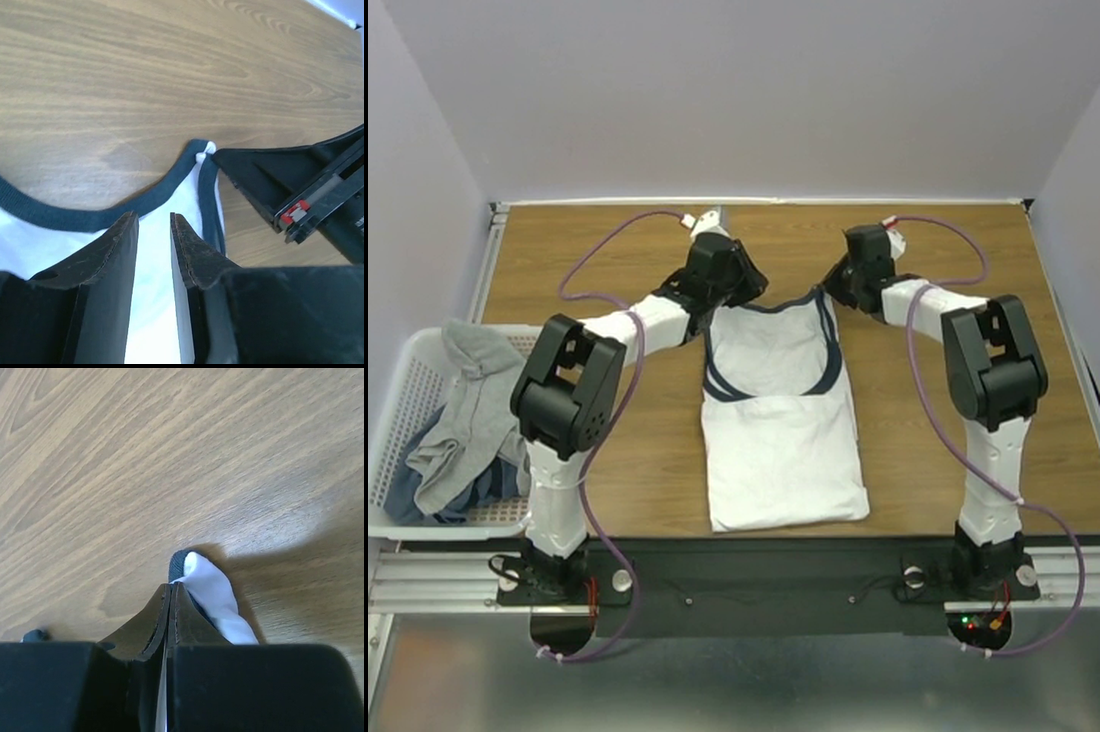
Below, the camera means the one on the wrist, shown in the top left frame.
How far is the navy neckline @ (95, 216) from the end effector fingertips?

8.5 centimetres

